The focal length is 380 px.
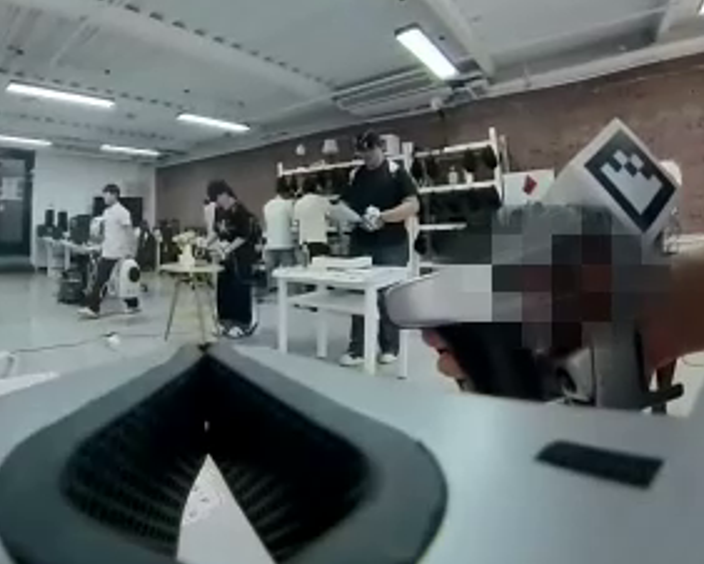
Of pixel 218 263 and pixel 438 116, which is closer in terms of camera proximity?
pixel 218 263

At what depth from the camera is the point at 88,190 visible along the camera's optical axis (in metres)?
4.400

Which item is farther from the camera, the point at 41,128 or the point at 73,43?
the point at 41,128

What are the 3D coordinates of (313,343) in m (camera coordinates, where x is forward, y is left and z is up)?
(3.576, 0.330, -0.552)

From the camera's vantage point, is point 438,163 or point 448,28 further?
point 438,163

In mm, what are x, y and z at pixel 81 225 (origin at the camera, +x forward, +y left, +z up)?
(4236, 3608, 578)

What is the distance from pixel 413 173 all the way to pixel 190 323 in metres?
2.939

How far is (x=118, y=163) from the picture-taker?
455.0cm

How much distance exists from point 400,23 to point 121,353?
3.749 metres

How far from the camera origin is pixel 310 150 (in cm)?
493.8

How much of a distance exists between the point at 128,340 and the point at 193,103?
3.076 m

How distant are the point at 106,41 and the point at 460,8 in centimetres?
319.2

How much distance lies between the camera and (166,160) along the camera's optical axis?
17.224 feet

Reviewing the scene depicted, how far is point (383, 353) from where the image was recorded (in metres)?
3.072

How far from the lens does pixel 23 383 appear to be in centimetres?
83.5

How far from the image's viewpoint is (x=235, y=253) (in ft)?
11.515

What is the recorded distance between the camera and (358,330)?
10.326 feet

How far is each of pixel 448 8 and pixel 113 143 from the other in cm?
457.1

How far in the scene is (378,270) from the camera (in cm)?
275.5

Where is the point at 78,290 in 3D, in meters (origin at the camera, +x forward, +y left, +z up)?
(4.032, 3.342, -0.320)

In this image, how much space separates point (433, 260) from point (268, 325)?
1867mm
